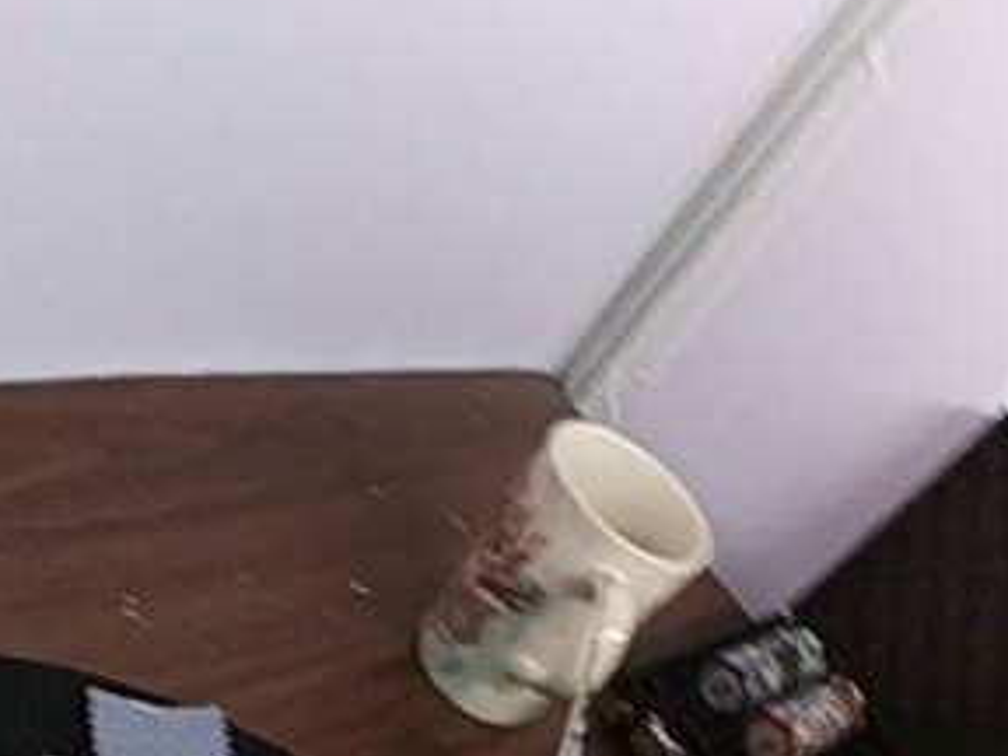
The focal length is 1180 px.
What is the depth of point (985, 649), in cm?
73.8
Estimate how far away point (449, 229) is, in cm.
73.0
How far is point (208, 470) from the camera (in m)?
0.609
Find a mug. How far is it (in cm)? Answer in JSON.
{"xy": [568, 589], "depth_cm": 53.1}
